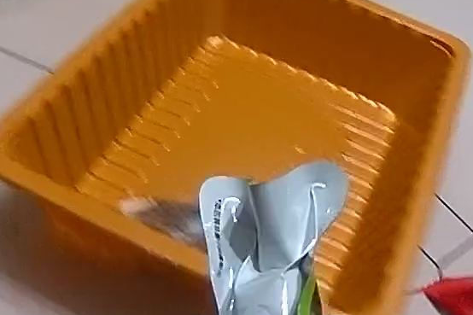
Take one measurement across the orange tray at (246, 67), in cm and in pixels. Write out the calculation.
Real span ~ 21.7 cm
Opposite edges: (55, 71), (435, 186)
Span in pixels = sqrt((435 - 55)**2 + (186 - 71)**2) = 397 px
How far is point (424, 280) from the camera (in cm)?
37.7
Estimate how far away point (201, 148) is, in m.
0.41
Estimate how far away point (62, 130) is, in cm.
33.7
